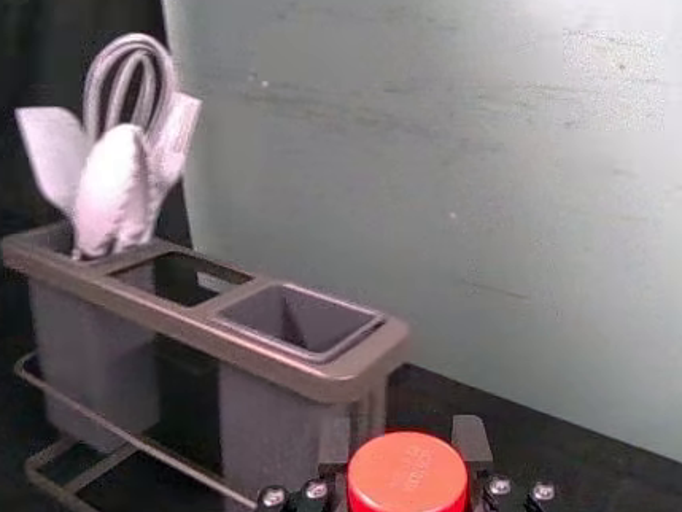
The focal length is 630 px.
Input: Kindly provide the distance between the point at x=406, y=447 and the point at x=221, y=85. In inches, please.
Output: Around 36.2 inches.
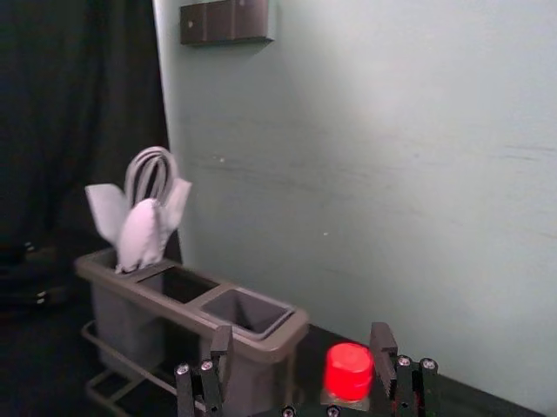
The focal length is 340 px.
Input: Kindly provide the distance between the point at x=95, y=195 and the cap located at x=348, y=372. In inches, please.
Output: Around 11.4 inches.
